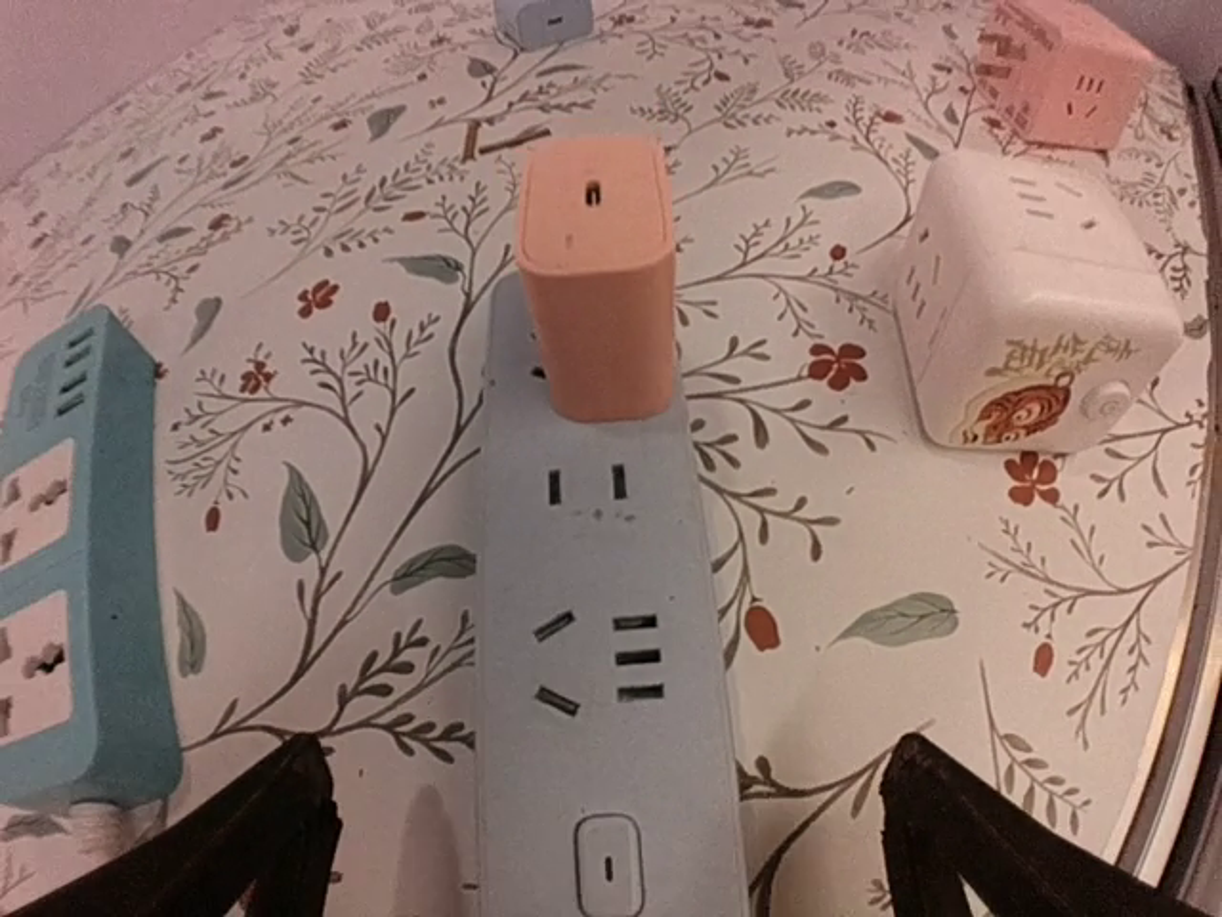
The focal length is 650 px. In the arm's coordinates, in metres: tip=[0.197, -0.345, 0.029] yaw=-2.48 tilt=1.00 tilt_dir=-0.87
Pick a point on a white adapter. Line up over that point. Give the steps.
White adapter: at (608, 793)
Going straight down, the gripper lands at: (610, 786)
Gap right in the image ≈ 0.000 m
Gap up in the image ≈ -0.001 m
Image right, in the arm's axes = (cos(yaw), sin(yaw)) = (cos(-2.48), sin(-2.48)) = (-0.789, -0.614)
Image up, in the arm's axes = (-sin(yaw), cos(yaw)) = (0.614, -0.789)
Move = gap right × image right + gap up × image up = 0.000 × (-0.789, -0.614) + (-0.001) × (0.614, -0.789) = (-0.001, 0.001) m
Goal = tip + move = (0.197, -0.345) + (-0.001, 0.001) = (0.196, -0.344) m
Length of the move = √((-0.001)² + 0.001²) = 0.001 m
Lined up to begin with (within 0.02 m)? 0.001 < 0.02, so yes
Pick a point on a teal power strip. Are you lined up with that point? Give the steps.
Teal power strip: at (86, 711)
Going straight down, the gripper lands at: (610, 786)
Gap right in the image ≈ -0.116 m
Gap up in the image ≈ 0.001 m
Image right, in the arm's axes = (cos(yaw), sin(yaw)) = (cos(-2.48), sin(-2.48)) = (-0.789, -0.614)
Image up, in the arm's axes = (-sin(yaw), cos(yaw)) = (0.614, -0.789)
Move = gap right × image right + gap up × image up = -0.116 × (-0.789, -0.614) + 0.001 × (0.614, -0.789) = (0.092, 0.070) m
Goal = tip + move = (0.197, -0.345) + (0.092, 0.070) = (0.289, -0.275) m
Length of the move = √(0.092² + 0.070²) = 0.116 m
Lined up (within 0.02 m)? 0.116 ≥ 0.02, so no
